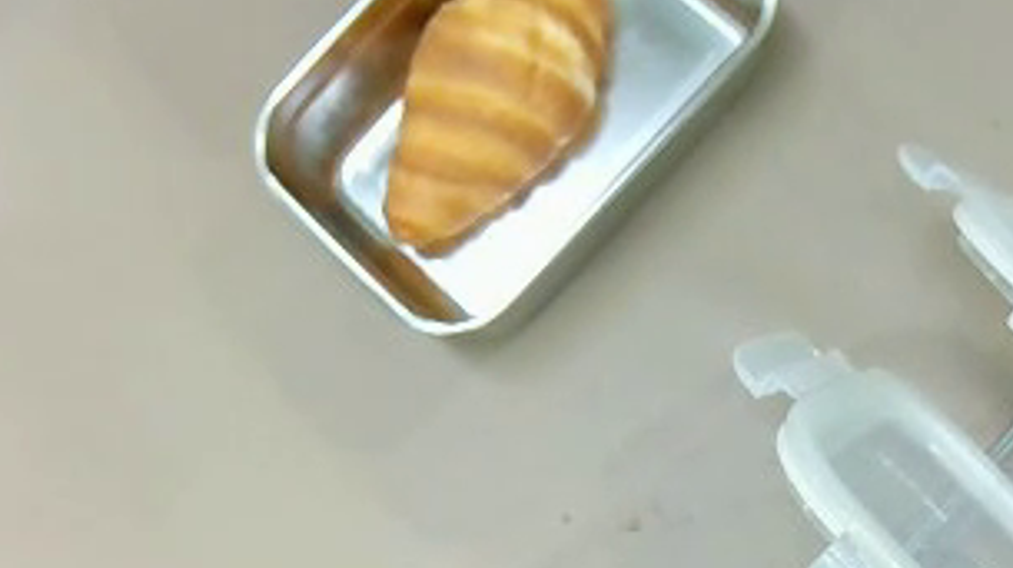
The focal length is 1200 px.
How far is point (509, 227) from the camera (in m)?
0.470
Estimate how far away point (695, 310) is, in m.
0.455
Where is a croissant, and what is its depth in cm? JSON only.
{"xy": [509, 71], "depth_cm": 43.9}
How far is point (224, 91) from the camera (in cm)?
50.8
